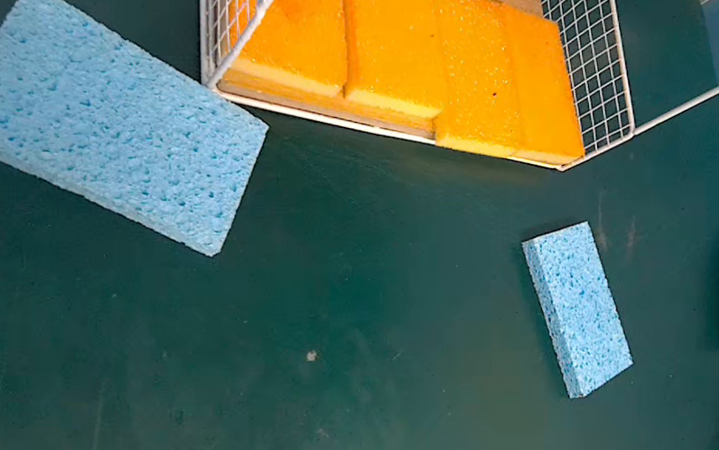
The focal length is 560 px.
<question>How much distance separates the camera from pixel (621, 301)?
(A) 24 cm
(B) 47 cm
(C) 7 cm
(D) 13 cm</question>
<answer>(B) 47 cm</answer>
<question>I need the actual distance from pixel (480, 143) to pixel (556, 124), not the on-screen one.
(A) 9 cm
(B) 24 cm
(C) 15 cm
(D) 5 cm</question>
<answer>(A) 9 cm</answer>
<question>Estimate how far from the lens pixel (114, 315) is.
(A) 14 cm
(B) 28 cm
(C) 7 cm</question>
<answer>(B) 28 cm</answer>
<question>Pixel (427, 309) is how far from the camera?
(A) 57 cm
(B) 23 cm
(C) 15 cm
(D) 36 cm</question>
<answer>(D) 36 cm</answer>
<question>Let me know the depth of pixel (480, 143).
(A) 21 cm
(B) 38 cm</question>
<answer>(B) 38 cm</answer>
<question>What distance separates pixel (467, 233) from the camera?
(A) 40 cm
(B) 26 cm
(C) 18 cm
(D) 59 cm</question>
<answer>(A) 40 cm</answer>
